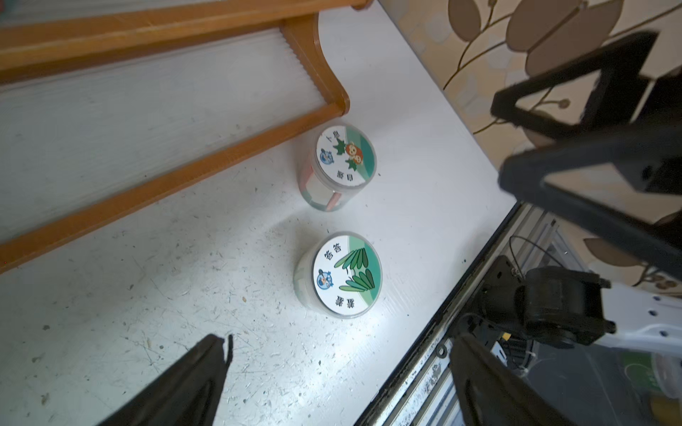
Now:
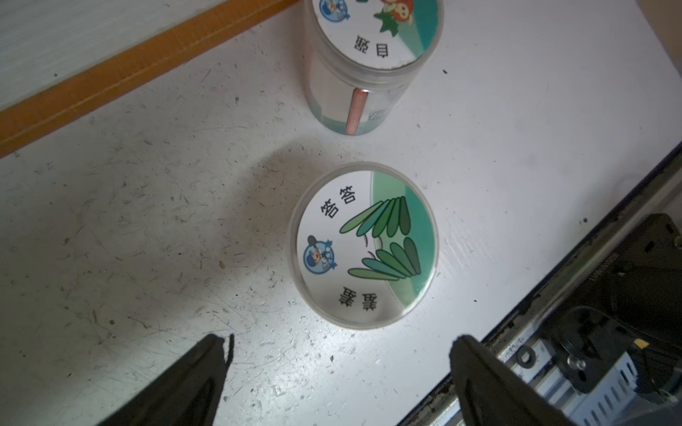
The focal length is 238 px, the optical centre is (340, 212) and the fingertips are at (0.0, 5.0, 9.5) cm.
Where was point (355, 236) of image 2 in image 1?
[341, 269]
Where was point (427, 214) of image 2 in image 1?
[376, 256]
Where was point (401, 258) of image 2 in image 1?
[364, 279]
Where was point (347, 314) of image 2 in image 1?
[340, 311]
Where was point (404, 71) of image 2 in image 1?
[360, 186]
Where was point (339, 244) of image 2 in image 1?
[334, 273]
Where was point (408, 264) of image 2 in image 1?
[368, 283]
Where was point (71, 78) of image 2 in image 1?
[157, 179]
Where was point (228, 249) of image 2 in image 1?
[248, 287]
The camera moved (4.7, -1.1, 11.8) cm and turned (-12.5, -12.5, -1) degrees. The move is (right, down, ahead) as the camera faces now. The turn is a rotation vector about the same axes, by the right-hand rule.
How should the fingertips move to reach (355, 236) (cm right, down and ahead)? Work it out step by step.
In image 1: (341, 269)
Lens distortion: small
Corrected for the turn = (341, 269) rotated by (12.5, 12.5, 1) degrees = (393, 217)
Parallax in x = 393 - 355 = 38 px
Pixels from centre = 393 - 340 = 53 px
Depth = (focal length * move right - pixels from centre * move ahead) / parallax = (238 * 4.7 - 53 * 11.8) / 38 = (1118.6 - 625.4) / 38 = 493.2 / 38 = 13.0 cm
Right of the camera = (x - centre x) * depth / focal length = (355 - 340) * 13.0 / 238 = 0.8 cm
Down from the camera = (y - centre y) * depth / focal length = (236 - 212) * 13.0 / 238 = 1.3 cm
Offset = (right, down, depth) - fingertips = (0.8, 1.3, 13.0) - (0.0, 5.0, 9.5) = (0.8, -3.7, 3.5) cm
Would the fingertips close on that exact spot? no
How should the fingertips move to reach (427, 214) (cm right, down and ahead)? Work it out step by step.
In image 1: (376, 256)
Lens distortion: small
Corrected for the turn = (376, 256) rotated by (12.5, 12.5, 1) degrees = (431, 206)
Parallax in y = 206 - 214 = -8 px, too small to triangulate
Depth ≈ 12.9 cm
Right of the camera = (x - centre x) * depth / focal length = (427 - 340) * 12.9 / 238 = 4.7 cm
Down from the camera = (y - centre y) * depth / focal length = (214 - 212) * 12.9 / 238 = 0.1 cm
Offset = (right, down, depth) - fingertips = (4.7, 0.1, 12.9) - (0.0, 5.0, 9.5) = (4.7, -4.9, 3.4) cm
Would the fingertips close on that exact spot? no
